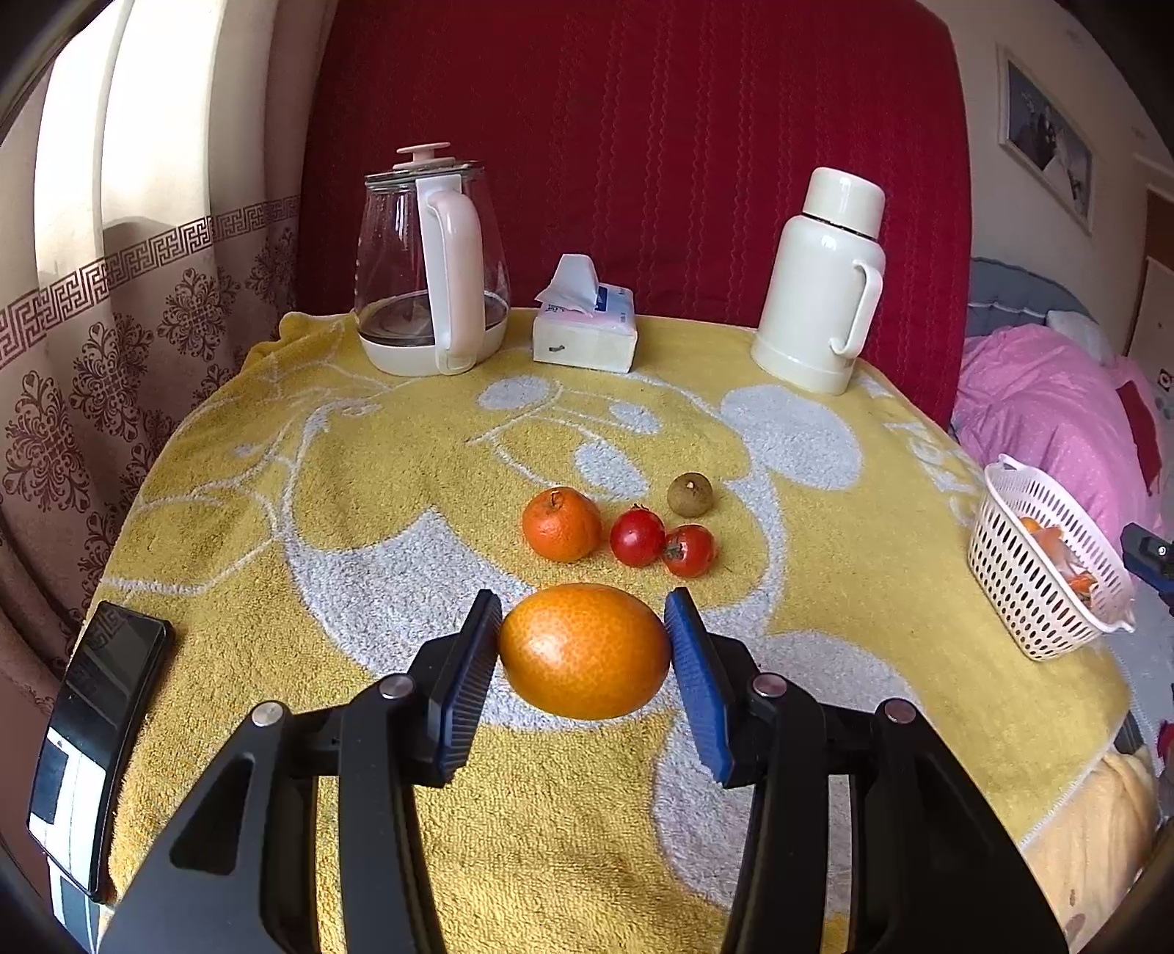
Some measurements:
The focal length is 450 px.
Operator: Suppose the length of the small mandarin at (562, 522) minus the length of the tissue pack came out above zero. Must something have gone wrong?
Robot: Yes.
Operator: Which one would leave less free room on a small plate if set down on it, the tissue pack or the small mandarin at (562, 522)?
Robot: The tissue pack.
Operator: If the cream thermos is pushed straight away from the small mandarin at (562, 522), which way does the cream thermos slide in the image, left or right?
Robot: Right.
Operator: Sweeping your gaze from the left side of the picture, which of the cream thermos or the tissue pack would you notice earlier?
Robot: The tissue pack.
Operator: If you slide a sheet of paper down over the printed photo from its top edge, which of the tissue pack or the small mandarin at (562, 522) gets hidden first?
Robot: The tissue pack.
